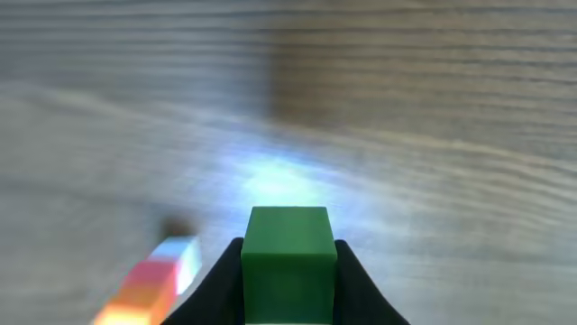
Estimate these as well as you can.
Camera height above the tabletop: 8.0 in
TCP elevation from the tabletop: 4.4 in
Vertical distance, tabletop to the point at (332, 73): 0.0 in
